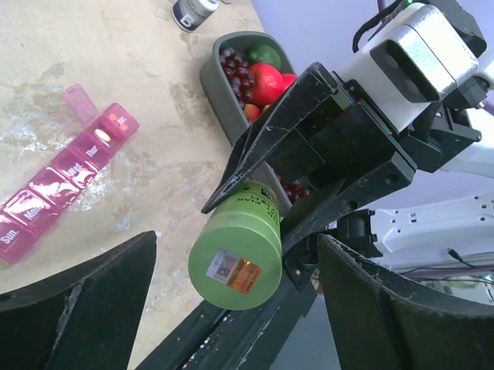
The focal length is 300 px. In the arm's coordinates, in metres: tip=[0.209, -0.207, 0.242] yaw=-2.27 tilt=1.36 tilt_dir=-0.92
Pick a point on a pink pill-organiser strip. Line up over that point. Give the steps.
Pink pill-organiser strip: pixel (35, 208)
Going straight down, the gripper lands at: (235, 237)
Gap right in the image: about -0.053 m
Gap up in the image: about 0.056 m
Image right, in the arm's axes = (cos(yaw), sin(yaw)) = (cos(-2.27), sin(-2.27)) = (-0.644, -0.765)
Image up, in the arm's axes = (-sin(yaw), cos(yaw)) = (0.765, -0.644)
Move = gap right * image right + gap up * image up = -0.053 * (-0.644, -0.765) + 0.056 * (0.765, -0.644) = (0.077, 0.004) m
New position = tip + move = (0.209, -0.207) + (0.077, 0.004) = (0.286, -0.203) m
Length of the move = sqrt(0.077^2 + 0.004^2) = 0.077 m
Lined up already (within 0.02 m)? 0.077 >= 0.02, so no
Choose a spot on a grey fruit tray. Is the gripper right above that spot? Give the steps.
Grey fruit tray: pixel (227, 108)
Going straight down, the gripper lands at: (235, 237)
Gap right in the image: about 0.156 m, ignoring height (the point only appears left of the landing spot because of the viewpoint)
Gap up in the image: about 0.281 m
Image right, in the arm's axes = (cos(yaw), sin(yaw)) = (cos(-2.27), sin(-2.27)) = (-0.644, -0.765)
Image up, in the arm's axes = (-sin(yaw), cos(yaw)) = (0.765, -0.644)
Move = gap right * image right + gap up * image up = 0.156 * (-0.644, -0.765) + 0.281 * (0.765, -0.644) = (0.115, -0.300) m
New position = tip + move = (0.209, -0.207) + (0.115, -0.300) = (0.324, -0.507) m
Length of the move = sqrt(0.115^2 + (-0.300)^2) = 0.321 m
Lined up (within 0.02 m)? 0.321 >= 0.02, so no
